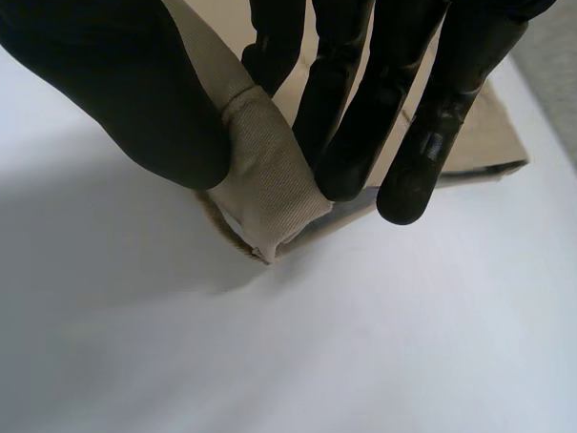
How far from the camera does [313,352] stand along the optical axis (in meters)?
0.177

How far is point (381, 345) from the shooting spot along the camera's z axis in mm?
200

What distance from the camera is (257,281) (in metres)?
0.176

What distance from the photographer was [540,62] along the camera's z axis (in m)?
0.558

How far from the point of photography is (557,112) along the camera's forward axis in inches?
21.97

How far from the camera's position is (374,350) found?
19.7 cm

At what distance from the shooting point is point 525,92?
0.565 meters

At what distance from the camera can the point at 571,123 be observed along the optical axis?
55.0 centimetres

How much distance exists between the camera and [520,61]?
57.4 centimetres
